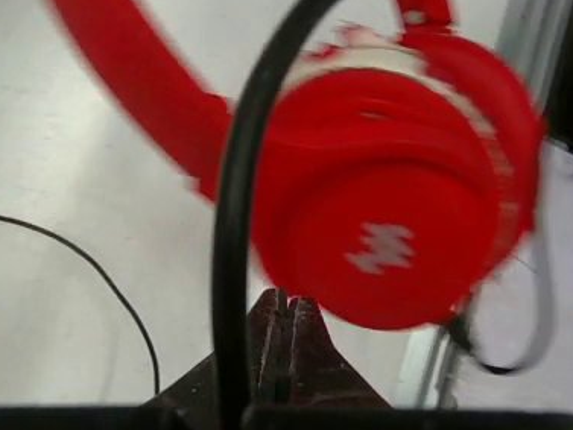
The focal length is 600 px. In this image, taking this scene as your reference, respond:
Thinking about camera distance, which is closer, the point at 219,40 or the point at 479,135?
the point at 479,135

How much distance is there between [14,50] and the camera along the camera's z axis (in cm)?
34.7

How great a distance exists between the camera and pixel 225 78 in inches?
14.97

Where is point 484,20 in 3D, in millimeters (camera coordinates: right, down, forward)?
(146, -143, 439)

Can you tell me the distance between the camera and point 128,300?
0.354 meters

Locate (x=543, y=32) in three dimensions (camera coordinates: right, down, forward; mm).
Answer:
(197, -140, 453)

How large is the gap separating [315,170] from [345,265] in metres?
0.029

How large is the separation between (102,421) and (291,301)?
0.106m

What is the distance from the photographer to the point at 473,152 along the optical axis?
0.159 metres

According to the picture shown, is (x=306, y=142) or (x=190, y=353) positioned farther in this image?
(x=190, y=353)

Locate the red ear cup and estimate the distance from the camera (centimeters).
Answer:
(392, 215), 15.6 centimeters

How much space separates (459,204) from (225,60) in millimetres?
258

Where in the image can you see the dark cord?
[236,177]

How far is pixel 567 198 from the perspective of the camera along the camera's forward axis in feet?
1.473

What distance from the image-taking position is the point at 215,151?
0.137 metres

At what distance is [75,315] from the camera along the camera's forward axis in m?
0.345

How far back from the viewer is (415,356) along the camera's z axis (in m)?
0.405

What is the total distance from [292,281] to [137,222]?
21.1 cm

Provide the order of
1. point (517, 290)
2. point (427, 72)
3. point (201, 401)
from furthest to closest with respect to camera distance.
1. point (517, 290)
2. point (427, 72)
3. point (201, 401)
